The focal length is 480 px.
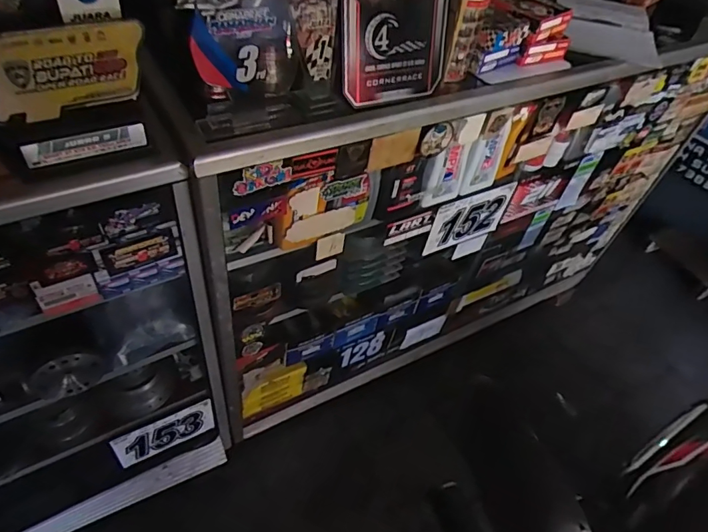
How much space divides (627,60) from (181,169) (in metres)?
0.954

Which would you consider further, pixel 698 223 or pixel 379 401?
pixel 698 223

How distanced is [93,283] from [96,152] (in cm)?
21.6

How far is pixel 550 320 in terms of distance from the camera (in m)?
1.860

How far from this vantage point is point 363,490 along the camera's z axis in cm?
133.4

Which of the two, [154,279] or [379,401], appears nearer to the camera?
[154,279]

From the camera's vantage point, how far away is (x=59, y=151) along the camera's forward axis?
1.941 feet

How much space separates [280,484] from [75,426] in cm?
59.9

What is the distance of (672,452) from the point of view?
3.048 feet

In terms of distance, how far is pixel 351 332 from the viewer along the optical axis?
4.048ft

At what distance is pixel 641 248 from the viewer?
2.178 metres

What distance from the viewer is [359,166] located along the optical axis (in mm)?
802

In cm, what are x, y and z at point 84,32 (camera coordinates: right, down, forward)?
(-31.4, -27.1, 53.7)

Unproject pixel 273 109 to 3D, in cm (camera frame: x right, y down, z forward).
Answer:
(-12.2, -23.5, 70.8)

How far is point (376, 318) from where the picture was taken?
125.7 cm

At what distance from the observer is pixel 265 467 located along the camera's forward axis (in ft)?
4.452

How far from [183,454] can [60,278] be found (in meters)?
0.746

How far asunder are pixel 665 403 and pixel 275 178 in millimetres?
1431

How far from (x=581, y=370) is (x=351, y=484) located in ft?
2.978

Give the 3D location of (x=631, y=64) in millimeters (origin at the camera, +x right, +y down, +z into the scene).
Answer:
(583, -424, 1043)

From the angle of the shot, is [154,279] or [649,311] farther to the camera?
[649,311]

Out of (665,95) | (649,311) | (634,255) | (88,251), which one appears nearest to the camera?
(88,251)

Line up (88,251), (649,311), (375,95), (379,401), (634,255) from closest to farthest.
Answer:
(88,251), (375,95), (379,401), (649,311), (634,255)
